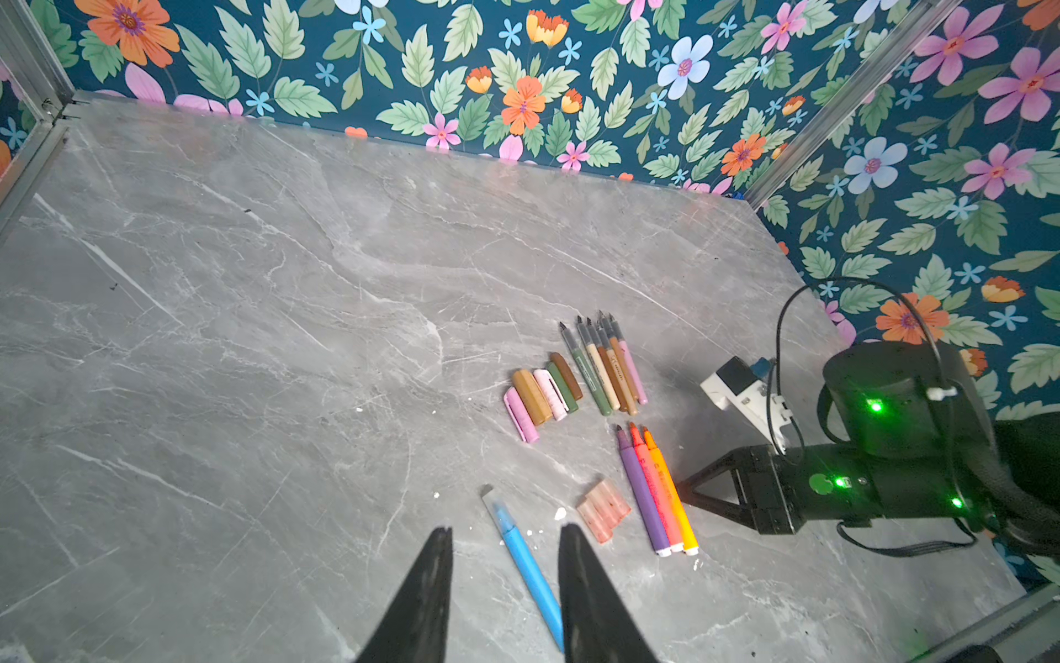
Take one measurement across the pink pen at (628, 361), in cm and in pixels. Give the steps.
Actual size ≈ 11.8 cm
Opposite edges: (611, 315), (644, 403)
Size in pixels = √((644 - 611)² + (403 - 315)²) = 94 px
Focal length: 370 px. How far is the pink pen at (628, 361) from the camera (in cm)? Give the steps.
Depth = focal length · actual size / size in pixels = 370 · 11.8 / 94 = 46.4 cm
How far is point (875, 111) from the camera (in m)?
0.666
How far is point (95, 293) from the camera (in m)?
0.338
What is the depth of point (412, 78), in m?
0.537
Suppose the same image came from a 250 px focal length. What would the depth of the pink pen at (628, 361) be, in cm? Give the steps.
Depth = focal length · actual size / size in pixels = 250 · 11.8 / 94 = 31.4 cm
